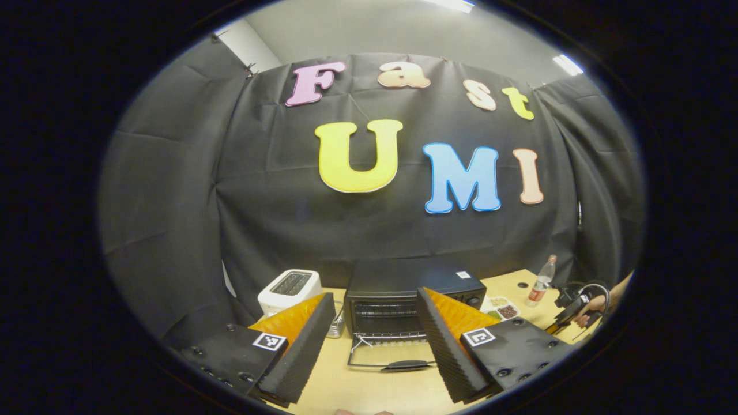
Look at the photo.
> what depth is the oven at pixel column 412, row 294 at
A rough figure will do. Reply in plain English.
The oven at pixel column 412, row 294 sits 0.37 m from the camera.
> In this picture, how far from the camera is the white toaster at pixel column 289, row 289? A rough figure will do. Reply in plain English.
Relative to the camera, the white toaster at pixel column 289, row 289 sits at a depth of 0.44 m.
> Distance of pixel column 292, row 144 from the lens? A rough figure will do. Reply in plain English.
From the lens, pixel column 292, row 144 is about 0.68 m away.
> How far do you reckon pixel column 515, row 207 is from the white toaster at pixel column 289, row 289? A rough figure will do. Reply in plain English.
distance from pixel column 515, row 207 to the white toaster at pixel column 289, row 289 is roughly 0.97 m
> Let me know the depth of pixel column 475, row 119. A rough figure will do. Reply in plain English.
The distance between the lens and pixel column 475, row 119 is 0.64 m.
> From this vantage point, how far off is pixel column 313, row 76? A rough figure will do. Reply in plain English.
In camera coordinates, pixel column 313, row 76 has a depth of 0.67 m.
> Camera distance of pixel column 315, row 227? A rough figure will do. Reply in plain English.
The distance between the lens and pixel column 315, row 227 is 0.69 m.
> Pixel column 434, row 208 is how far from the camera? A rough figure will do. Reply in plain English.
The distance from the camera to pixel column 434, row 208 is 0.68 m.
